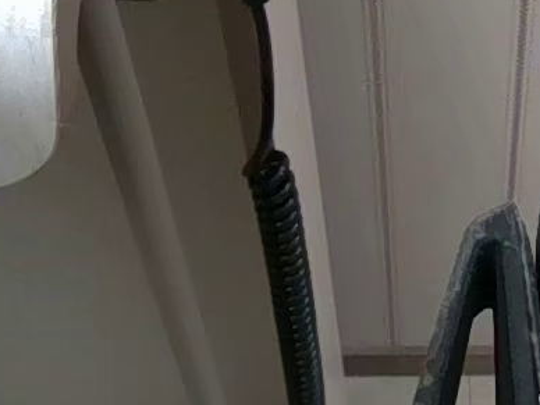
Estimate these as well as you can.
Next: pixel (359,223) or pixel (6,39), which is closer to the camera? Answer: pixel (6,39)
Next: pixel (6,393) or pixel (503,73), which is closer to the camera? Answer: pixel (503,73)
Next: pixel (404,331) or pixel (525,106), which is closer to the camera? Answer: pixel (525,106)
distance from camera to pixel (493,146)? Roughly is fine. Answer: 35 inches
